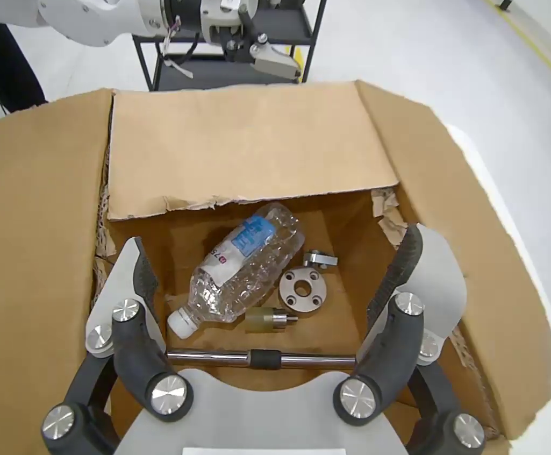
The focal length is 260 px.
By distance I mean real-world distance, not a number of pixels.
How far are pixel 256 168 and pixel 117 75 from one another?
1640 mm

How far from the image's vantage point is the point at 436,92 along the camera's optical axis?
5.159 ft

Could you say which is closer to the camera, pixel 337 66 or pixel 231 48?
pixel 231 48

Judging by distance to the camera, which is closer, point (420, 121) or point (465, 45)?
point (420, 121)

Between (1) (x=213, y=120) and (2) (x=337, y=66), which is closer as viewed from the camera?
(1) (x=213, y=120)

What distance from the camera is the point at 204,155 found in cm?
21.1

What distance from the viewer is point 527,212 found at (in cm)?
124.7

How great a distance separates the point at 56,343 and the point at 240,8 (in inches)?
12.52

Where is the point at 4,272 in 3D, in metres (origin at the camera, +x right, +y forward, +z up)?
(-0.177, 0.157, -0.030)

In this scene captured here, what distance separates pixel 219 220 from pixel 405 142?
238 mm

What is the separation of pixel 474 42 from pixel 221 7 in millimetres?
2621

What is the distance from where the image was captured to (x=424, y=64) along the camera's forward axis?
1.682 m

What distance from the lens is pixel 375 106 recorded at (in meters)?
0.249

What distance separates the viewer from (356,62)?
1.600m

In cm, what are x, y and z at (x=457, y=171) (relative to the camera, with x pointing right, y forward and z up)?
(17.3, 24.4, 5.2)

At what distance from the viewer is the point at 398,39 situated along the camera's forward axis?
1.765m

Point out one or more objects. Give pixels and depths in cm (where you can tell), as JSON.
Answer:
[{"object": "small metal block", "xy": [321, 258], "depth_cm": 32.8}, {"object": "long steel rod", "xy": [263, 359], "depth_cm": 27.0}, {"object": "black metal shelf cart", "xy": [224, 72]}, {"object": "crumpled clear plastic bottle", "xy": [244, 272]}, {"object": "round metal flange", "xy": [300, 290], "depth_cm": 31.9}]

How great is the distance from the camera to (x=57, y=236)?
0.170 meters
